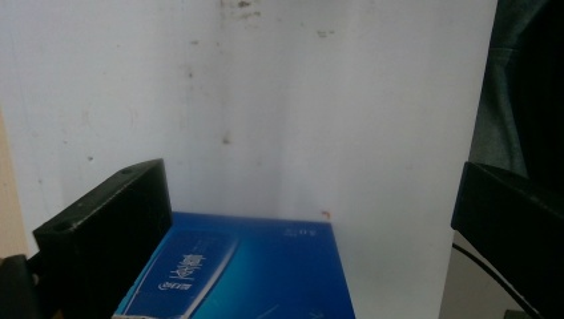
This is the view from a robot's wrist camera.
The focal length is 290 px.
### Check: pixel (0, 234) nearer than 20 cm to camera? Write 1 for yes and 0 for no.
0

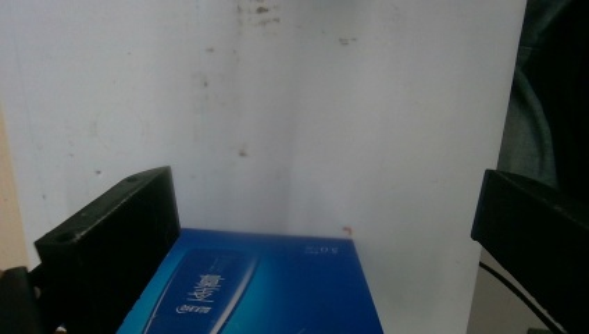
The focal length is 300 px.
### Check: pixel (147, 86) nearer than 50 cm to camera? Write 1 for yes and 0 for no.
1

